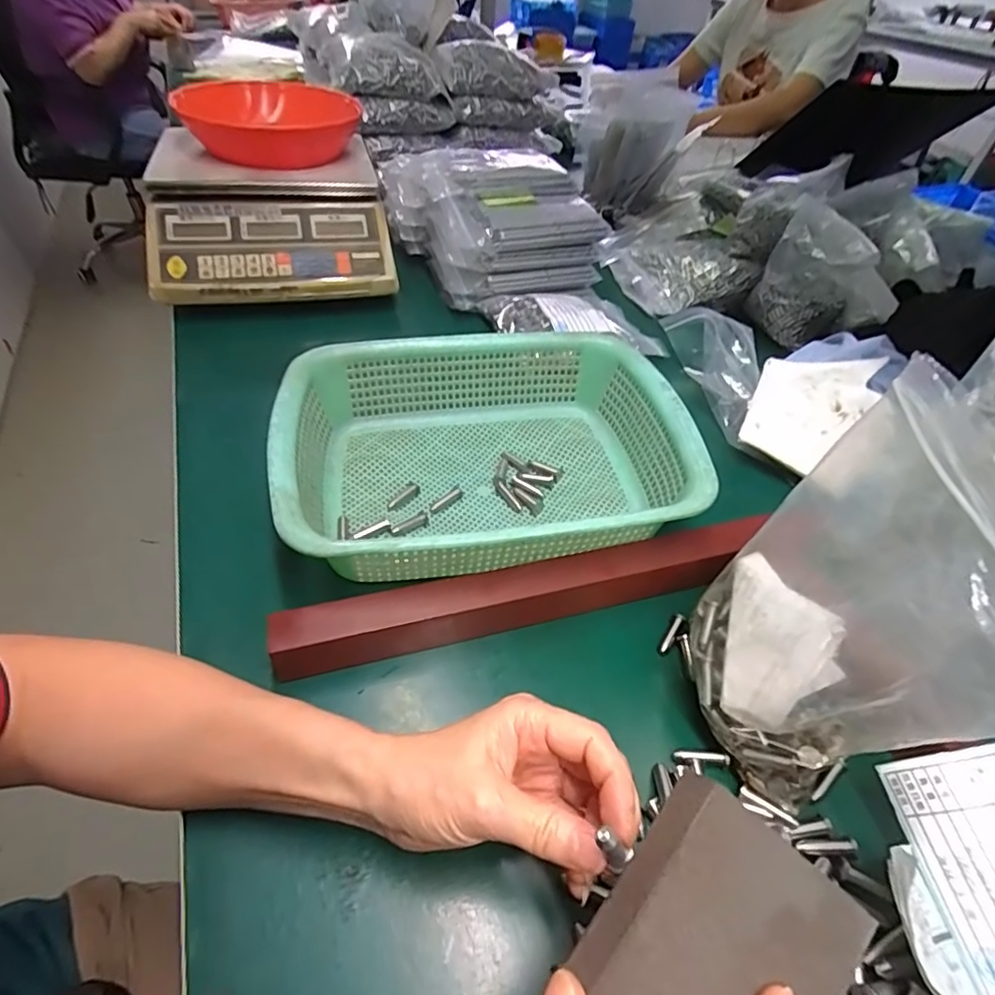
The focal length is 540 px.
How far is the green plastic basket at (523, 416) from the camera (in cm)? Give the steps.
Opposite edges: (268, 470), (706, 445)
Real size ≈ 34.7 cm
Apparent size = √((706 - 268)² + (470 - 445)²) = 439 px
Distance = focal length · real size / apparent size = 540 · 34.7 / 439 = 42.7 cm
